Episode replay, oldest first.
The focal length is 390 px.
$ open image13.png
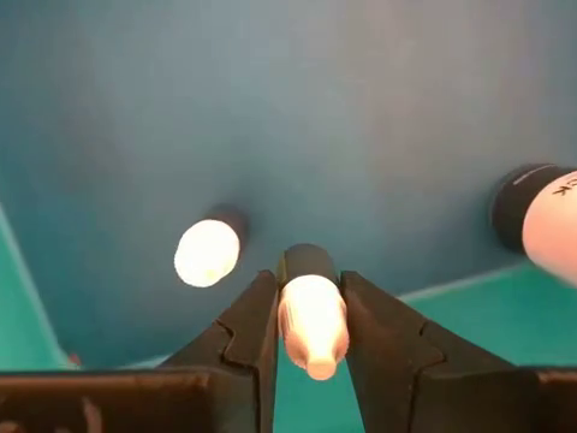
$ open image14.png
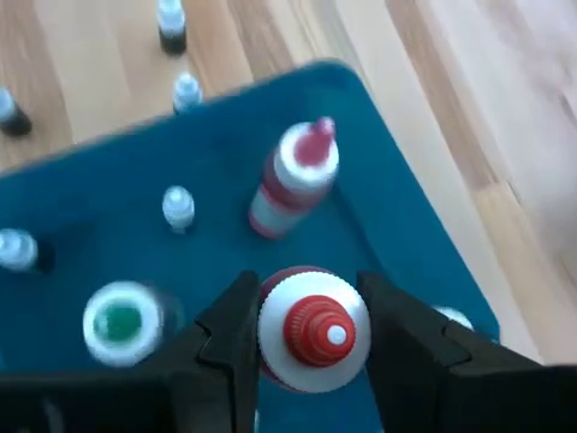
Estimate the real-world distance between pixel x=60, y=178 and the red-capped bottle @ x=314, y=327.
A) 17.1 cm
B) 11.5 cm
A)
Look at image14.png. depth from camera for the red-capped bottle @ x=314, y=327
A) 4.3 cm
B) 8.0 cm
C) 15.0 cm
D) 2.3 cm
B)
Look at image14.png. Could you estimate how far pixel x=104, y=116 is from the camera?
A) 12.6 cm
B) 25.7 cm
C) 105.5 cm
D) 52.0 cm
B)
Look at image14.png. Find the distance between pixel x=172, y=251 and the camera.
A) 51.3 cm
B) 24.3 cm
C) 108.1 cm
B)
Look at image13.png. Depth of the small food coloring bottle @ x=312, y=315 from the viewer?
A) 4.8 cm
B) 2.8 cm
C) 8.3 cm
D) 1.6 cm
C)
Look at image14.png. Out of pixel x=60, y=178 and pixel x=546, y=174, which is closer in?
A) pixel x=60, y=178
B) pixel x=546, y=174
A)
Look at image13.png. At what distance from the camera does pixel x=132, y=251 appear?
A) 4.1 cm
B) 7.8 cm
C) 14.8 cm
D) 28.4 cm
C)
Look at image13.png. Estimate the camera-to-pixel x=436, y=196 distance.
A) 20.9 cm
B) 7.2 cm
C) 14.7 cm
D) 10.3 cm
C)
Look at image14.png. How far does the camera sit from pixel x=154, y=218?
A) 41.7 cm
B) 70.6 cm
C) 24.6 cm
C)
